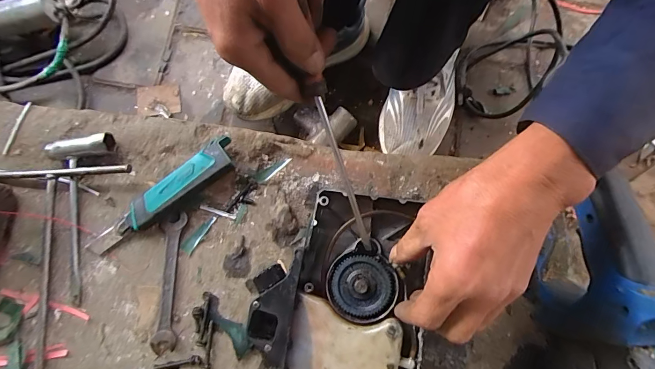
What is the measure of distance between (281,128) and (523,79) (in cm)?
41.4

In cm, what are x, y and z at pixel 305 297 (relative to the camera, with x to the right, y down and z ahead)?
(-2.2, 10.8, 34.2)

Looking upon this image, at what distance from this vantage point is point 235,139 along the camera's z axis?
41.4 centimetres

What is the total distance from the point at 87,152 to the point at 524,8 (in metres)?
0.701

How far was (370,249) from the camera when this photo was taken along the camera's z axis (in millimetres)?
342

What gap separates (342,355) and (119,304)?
24.2cm

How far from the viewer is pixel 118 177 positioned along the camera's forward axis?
0.403m

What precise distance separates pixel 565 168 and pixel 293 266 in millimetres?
228

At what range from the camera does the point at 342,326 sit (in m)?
0.330

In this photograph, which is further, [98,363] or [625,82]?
[98,363]

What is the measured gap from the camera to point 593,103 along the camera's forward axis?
0.224m

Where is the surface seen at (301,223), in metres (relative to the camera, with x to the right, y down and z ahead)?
(-0.029, 0.045, 0.409)

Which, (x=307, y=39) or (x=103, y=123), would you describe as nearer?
(x=307, y=39)

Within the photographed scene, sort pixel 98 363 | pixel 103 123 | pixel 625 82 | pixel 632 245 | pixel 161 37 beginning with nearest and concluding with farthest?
pixel 625 82 → pixel 632 245 → pixel 98 363 → pixel 103 123 → pixel 161 37

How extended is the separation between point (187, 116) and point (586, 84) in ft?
1.798

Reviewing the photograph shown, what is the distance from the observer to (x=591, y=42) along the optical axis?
252mm

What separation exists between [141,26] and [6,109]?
0.293 m

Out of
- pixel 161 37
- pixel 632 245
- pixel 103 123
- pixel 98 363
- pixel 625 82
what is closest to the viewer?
pixel 625 82

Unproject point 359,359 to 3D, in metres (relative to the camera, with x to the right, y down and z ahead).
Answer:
(0.028, 0.157, 0.322)

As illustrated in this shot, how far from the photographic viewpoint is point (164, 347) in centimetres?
36.5

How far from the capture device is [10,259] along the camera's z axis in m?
0.383

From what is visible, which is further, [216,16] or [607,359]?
[607,359]

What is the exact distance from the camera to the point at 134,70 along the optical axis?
24.35 inches
